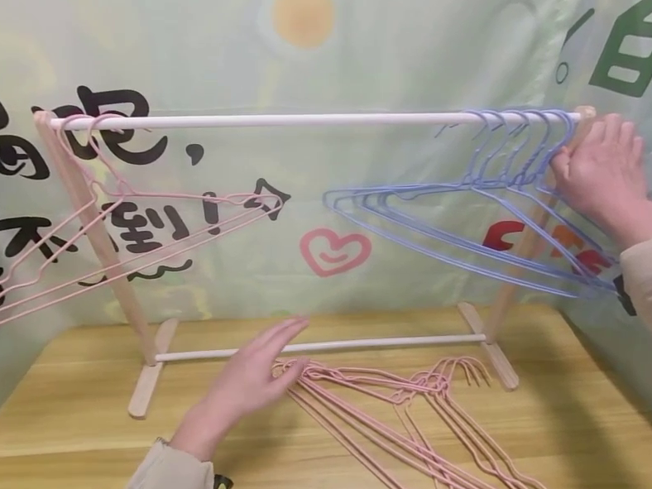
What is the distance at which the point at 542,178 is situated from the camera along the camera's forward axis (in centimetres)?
48.6

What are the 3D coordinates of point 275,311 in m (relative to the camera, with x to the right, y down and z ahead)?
(-0.103, 0.154, 0.801)

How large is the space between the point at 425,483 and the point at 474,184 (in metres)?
0.43

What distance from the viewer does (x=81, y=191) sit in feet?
1.52

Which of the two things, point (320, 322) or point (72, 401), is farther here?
point (320, 322)

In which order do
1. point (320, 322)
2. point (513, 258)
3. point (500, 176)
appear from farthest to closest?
point (320, 322) → point (513, 258) → point (500, 176)

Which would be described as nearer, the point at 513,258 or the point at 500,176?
the point at 500,176

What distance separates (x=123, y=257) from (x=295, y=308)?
0.33 metres

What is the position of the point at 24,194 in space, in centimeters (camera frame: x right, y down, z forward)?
(-46.5, -8.5, 60.6)

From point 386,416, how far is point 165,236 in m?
0.46

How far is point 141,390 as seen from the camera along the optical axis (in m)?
0.63

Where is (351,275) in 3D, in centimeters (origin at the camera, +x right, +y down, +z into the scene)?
(4.8, 6.4, 72.4)

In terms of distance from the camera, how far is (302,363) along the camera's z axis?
1.586 feet

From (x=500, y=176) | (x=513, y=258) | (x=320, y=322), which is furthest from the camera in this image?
(x=320, y=322)

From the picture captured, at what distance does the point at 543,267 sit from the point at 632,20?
1.131 ft

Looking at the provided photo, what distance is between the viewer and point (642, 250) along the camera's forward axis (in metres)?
0.35

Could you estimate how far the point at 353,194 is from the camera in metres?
0.61

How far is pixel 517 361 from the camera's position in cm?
67.4

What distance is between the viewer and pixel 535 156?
0.47 meters

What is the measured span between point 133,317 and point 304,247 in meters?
0.29

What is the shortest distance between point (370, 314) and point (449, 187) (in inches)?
15.23

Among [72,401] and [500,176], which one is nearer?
[500,176]

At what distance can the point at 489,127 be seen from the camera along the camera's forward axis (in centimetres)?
44.6
